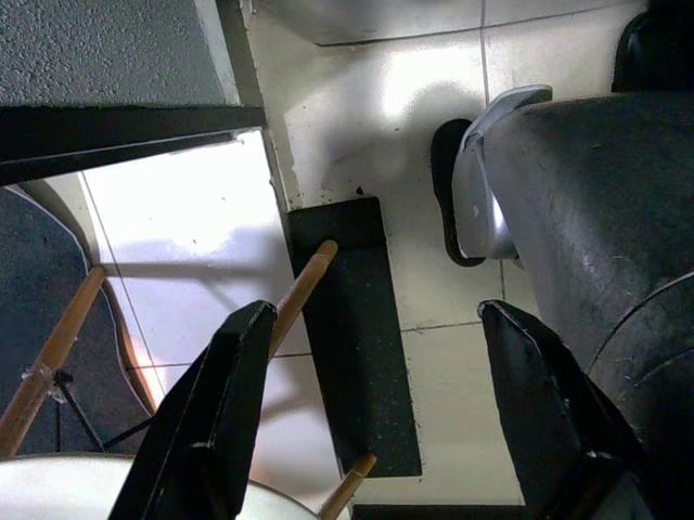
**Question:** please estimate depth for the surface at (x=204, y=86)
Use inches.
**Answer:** 18 in.

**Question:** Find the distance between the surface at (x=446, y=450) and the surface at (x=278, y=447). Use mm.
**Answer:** 279 mm.

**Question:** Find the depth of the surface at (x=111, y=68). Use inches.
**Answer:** 12 in.

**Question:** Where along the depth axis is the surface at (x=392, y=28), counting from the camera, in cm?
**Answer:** 55 cm.

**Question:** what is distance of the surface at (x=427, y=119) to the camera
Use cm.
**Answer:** 58 cm.

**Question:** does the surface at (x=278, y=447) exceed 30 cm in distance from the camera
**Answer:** Yes.

